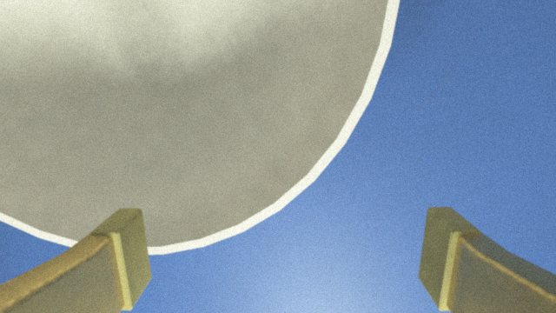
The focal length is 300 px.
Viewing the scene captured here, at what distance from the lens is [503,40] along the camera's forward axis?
12.8 centimetres

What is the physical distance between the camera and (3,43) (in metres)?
0.12

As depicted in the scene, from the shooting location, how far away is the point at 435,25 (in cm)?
12.8

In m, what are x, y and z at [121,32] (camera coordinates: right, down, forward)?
(-0.069, -0.055, 0.132)

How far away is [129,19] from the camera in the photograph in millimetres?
130

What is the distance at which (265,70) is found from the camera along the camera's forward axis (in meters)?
0.13

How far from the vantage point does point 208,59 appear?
0.436 feet

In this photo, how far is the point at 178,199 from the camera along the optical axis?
12.4 cm

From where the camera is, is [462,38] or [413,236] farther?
[413,236]

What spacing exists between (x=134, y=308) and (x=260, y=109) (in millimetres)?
142

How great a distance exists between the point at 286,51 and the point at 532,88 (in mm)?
110

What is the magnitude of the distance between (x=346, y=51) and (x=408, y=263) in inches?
4.62

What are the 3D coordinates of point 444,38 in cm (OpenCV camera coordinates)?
(7.2, -5.1, 12.9)

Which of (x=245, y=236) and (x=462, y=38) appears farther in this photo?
(x=245, y=236)

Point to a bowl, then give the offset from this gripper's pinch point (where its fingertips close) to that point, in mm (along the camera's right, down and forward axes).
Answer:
(177, 109), offset (-49, -50, 43)

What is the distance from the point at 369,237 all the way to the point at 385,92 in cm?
7.4

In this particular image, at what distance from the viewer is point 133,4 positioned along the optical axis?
0.423 feet
